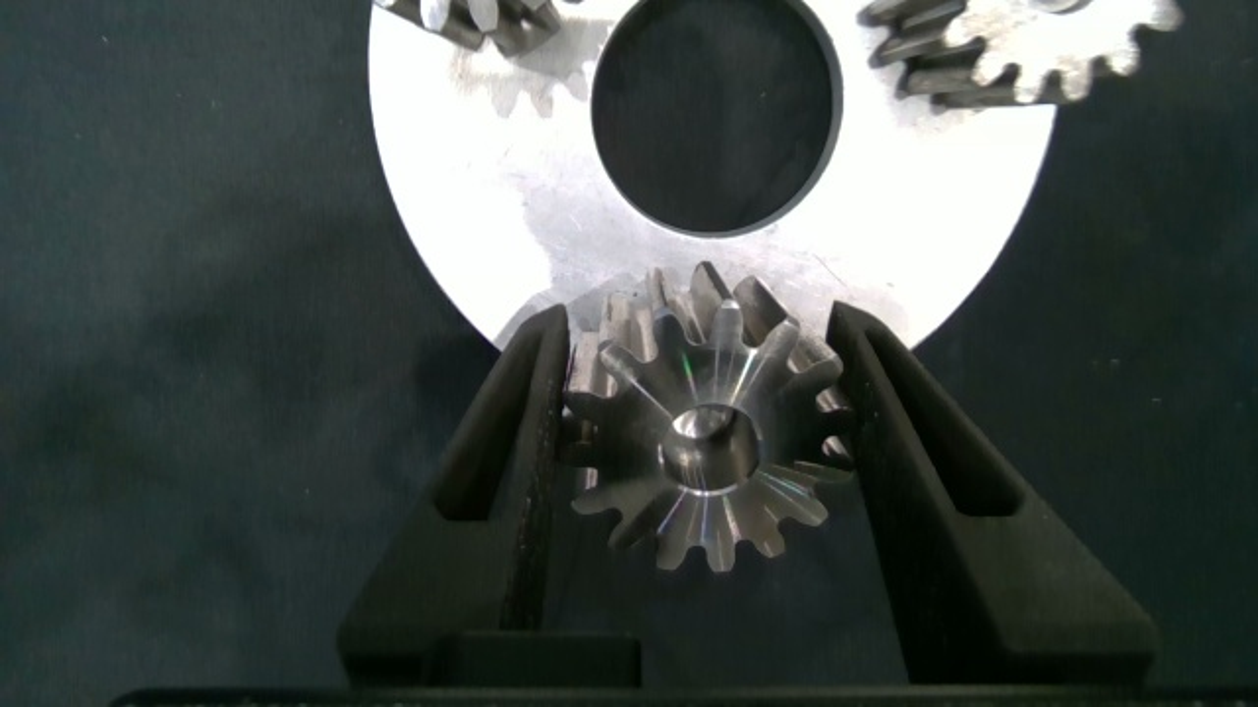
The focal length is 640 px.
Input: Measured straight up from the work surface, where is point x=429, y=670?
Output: 9.5 cm
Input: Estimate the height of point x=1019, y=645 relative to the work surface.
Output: 9.4 cm
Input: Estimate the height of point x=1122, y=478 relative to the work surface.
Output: 0.0 cm
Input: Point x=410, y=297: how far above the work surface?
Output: 0.0 cm
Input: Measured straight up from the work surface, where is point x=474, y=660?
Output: 9.7 cm
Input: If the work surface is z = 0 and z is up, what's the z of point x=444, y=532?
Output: 7.9 cm
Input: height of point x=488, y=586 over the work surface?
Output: 8.6 cm
